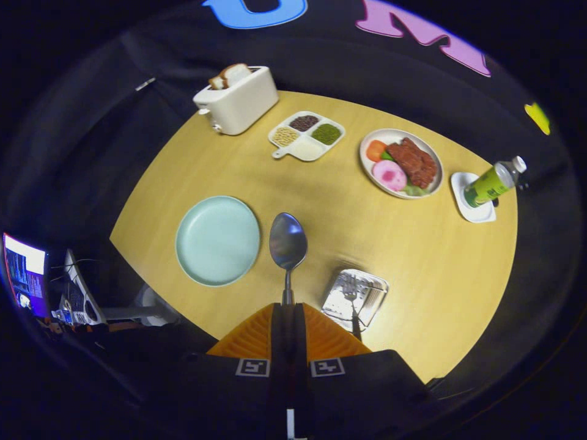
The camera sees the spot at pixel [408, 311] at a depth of 11.6 in.
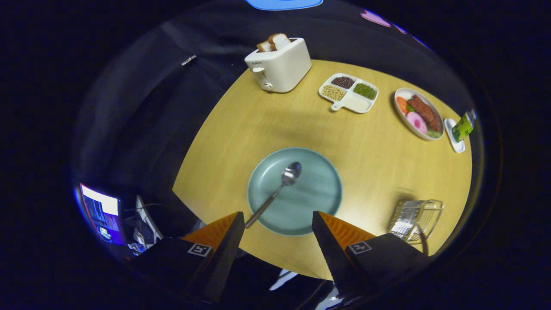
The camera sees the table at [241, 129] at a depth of 16.1 in.
